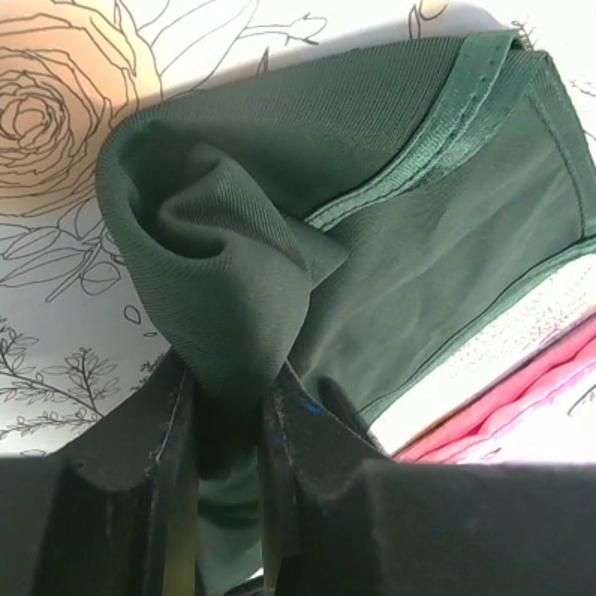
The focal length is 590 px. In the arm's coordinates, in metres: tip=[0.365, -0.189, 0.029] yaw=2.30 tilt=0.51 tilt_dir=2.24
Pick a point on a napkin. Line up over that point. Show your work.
Napkin: at (411, 205)
Where the gripper would land: (206, 319)
Offset right in the image ≈ 0.057 m
Offset up in the image ≈ 0.022 m
Image right, in the arm's axes = (cos(yaw), sin(yaw)) = (cos(2.30), sin(2.30)) = (-0.666, 0.746)
Image up, in the arm's axes = (-sin(yaw), cos(yaw)) = (-0.746, -0.666)
Move = offset right × image right + offset up × image up = 0.057 × (-0.666, 0.746) + 0.022 × (-0.746, -0.666) = (-0.054, 0.028) m
New position = tip + move = (0.365, -0.189) + (-0.054, 0.028) = (0.311, -0.161) m
Distance to move = √((-0.054)² + 0.028²) = 0.061 m
Lined up already (within 0.02 m)? 0.061 ≥ 0.02, so no
